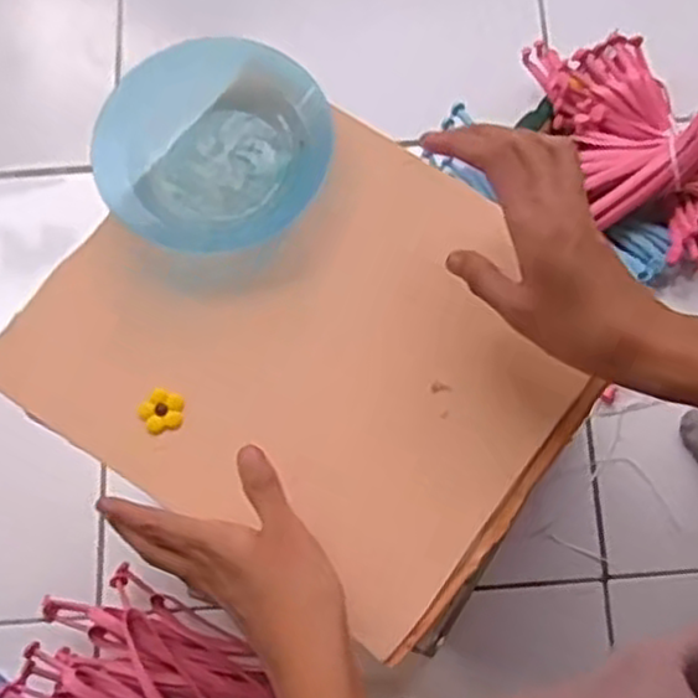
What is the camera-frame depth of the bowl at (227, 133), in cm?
48.1
